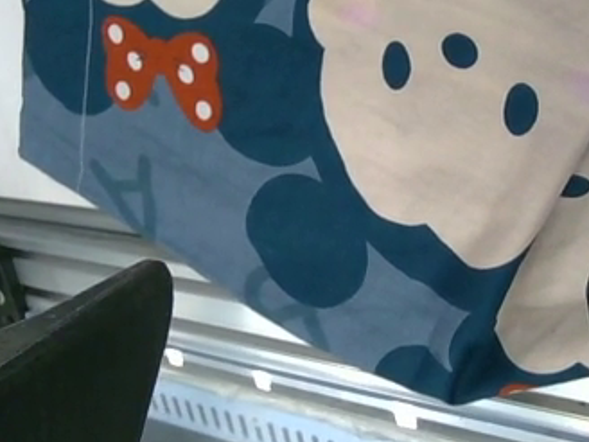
> Find the depth of the spot at [4, 383].
0.092 meters
> Checking: how far is the spot at [471, 194] from my camera right now?
0.288 meters
> Could you work out the distance between the spot at [523, 254] and the spot at [106, 257]?
0.278 meters
> Which of these two is further from the camera: the spot at [99, 380], the spot at [523, 254]?
the spot at [523, 254]
> Give me the depth of the spot at [106, 257].
0.464 meters
